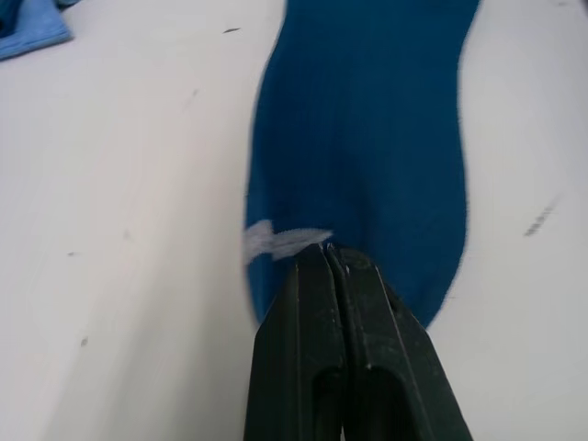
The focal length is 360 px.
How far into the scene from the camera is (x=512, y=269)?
101 millimetres

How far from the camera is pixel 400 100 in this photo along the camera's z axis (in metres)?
0.13

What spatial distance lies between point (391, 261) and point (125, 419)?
7.7 cm

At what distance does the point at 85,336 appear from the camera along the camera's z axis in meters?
0.10

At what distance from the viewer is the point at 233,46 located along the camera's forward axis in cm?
16.2

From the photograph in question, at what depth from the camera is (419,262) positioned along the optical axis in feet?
0.33

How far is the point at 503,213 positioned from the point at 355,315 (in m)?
0.07

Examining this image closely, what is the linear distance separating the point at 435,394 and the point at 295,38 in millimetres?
143

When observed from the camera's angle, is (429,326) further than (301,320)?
Yes

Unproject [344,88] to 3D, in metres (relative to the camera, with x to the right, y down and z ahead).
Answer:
(0.019, -0.048, 0.134)

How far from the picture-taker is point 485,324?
0.09 metres

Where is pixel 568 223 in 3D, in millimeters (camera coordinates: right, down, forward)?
(83, 1, 109)

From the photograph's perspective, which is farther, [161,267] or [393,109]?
[393,109]

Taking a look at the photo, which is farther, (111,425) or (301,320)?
(111,425)

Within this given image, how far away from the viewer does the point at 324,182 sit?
0.11 metres

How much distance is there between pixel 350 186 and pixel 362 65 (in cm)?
5.9

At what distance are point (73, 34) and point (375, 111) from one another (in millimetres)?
154

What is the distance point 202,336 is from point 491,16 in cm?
18.5

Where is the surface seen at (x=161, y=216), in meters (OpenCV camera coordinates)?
(-0.042, -0.001, 0.115)

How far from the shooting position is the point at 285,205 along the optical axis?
10.8 centimetres

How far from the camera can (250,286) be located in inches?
3.92

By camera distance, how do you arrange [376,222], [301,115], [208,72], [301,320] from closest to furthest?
[301,320] < [376,222] < [301,115] < [208,72]

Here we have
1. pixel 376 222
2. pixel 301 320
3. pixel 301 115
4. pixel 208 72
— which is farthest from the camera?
pixel 208 72
